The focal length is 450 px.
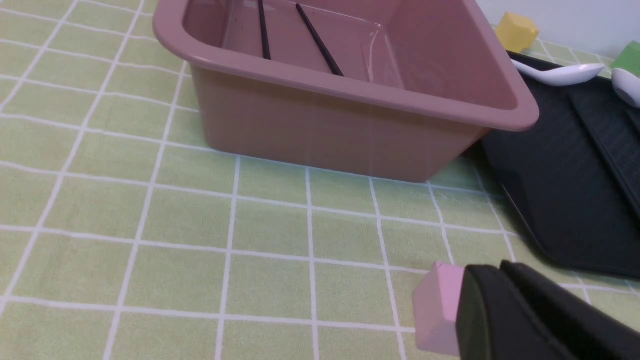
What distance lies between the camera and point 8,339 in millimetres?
193

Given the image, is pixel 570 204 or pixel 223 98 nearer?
pixel 223 98

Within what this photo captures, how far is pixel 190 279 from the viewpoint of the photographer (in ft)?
0.773

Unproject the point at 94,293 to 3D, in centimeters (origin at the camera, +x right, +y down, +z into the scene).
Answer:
(-10.9, 5.2, 21.7)

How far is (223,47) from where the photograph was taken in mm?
387

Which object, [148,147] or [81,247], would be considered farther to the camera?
[148,147]

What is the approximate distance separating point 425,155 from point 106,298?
0.205 meters

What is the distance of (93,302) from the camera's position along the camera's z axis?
21.4 centimetres

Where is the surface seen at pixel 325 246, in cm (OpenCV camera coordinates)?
(0.2, 3.7, 27.5)

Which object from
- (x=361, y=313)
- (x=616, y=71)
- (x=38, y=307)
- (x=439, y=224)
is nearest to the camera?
(x=38, y=307)

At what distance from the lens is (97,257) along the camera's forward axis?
0.230 meters

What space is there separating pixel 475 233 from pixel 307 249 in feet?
0.423

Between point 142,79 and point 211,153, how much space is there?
0.087 meters

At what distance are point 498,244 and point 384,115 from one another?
0.441ft

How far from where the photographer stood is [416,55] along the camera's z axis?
42.4cm

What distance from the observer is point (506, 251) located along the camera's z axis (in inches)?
12.52

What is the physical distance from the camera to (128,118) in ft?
0.991

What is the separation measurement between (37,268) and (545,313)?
0.221m

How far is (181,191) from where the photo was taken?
27.3 cm

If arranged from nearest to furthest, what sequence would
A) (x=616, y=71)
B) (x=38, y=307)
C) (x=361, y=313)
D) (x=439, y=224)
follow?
(x=38, y=307), (x=361, y=313), (x=439, y=224), (x=616, y=71)

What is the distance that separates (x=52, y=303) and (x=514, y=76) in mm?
299

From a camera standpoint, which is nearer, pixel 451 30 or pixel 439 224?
pixel 439 224

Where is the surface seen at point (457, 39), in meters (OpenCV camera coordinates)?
(0.110, -0.118, 0.367)
